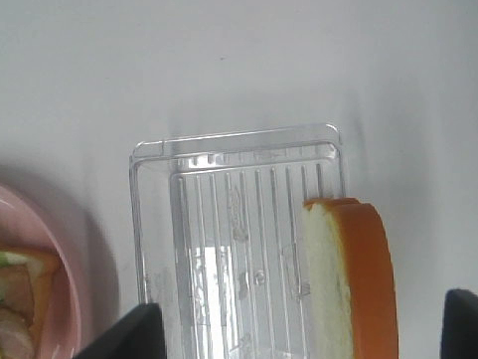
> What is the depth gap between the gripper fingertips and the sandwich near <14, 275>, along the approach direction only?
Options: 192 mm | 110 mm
192 mm
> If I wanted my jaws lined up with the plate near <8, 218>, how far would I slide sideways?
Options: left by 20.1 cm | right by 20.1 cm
left by 20.1 cm
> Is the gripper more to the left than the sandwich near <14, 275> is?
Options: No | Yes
No
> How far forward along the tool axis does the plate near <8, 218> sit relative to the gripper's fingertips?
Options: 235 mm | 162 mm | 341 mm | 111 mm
235 mm
